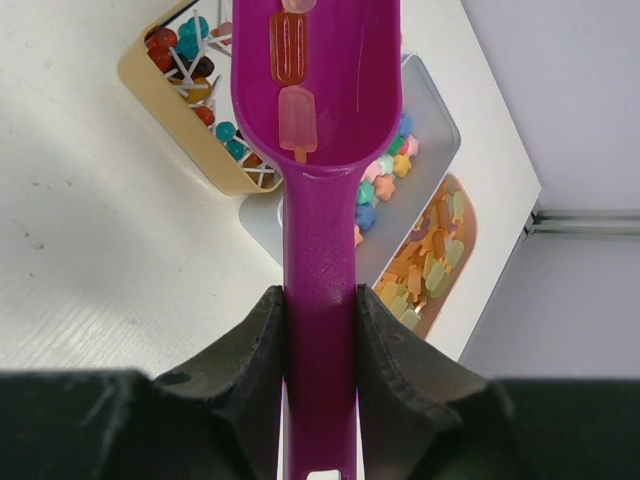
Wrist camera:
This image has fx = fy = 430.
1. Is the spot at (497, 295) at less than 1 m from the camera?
Yes.
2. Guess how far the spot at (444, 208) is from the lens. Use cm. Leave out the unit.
40.4
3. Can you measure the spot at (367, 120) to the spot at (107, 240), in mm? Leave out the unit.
194
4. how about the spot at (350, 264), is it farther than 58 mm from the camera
Yes.
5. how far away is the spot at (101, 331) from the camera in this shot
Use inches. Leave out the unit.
10.4
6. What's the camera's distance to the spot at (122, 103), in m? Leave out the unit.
0.269
